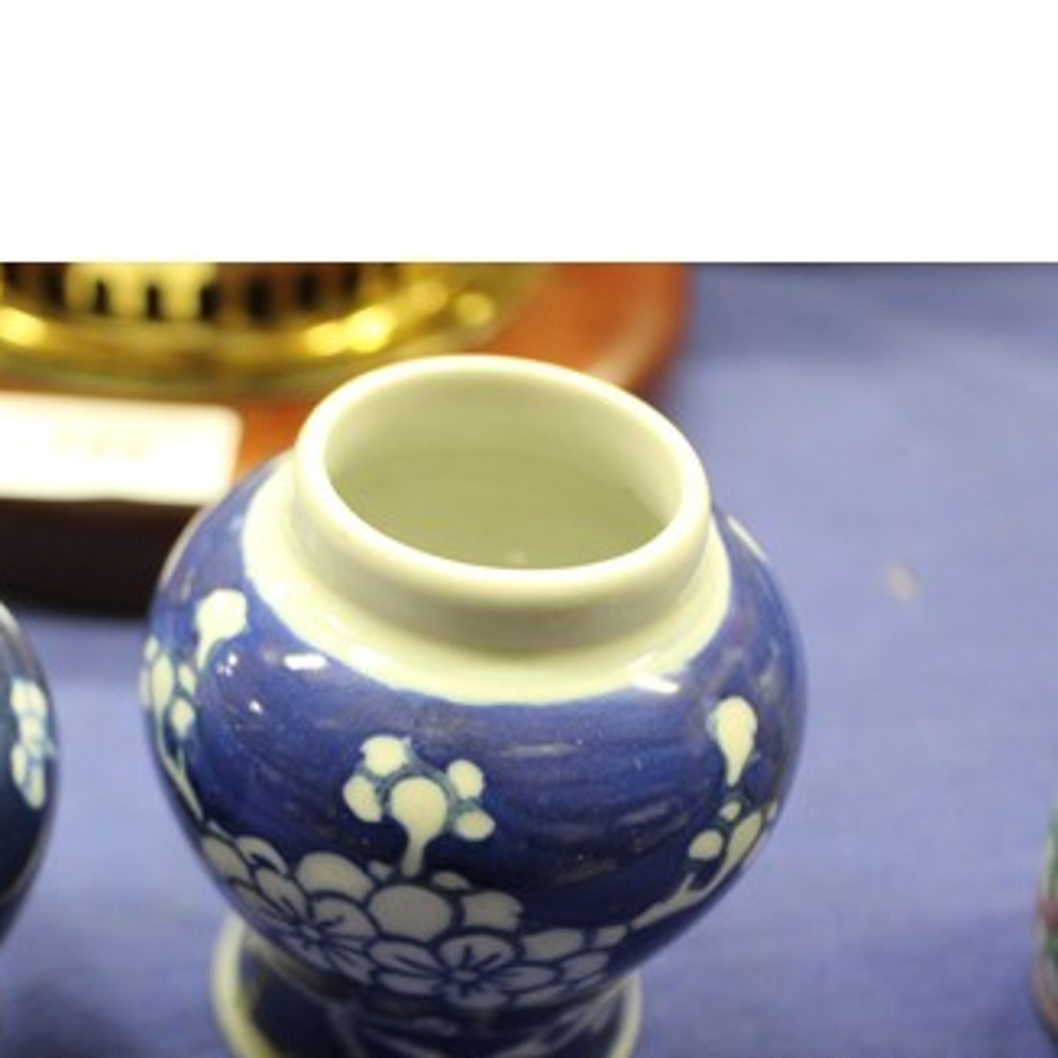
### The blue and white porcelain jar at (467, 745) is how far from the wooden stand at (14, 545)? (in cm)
~17.9 centimeters

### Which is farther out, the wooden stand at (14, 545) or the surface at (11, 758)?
the wooden stand at (14, 545)

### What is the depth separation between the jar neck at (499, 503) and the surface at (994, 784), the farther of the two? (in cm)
~7.7 centimeters

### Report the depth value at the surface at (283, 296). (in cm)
~55.4 centimeters

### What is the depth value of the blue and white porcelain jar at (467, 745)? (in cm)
~38.3 centimeters

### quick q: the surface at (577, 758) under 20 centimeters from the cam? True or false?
false

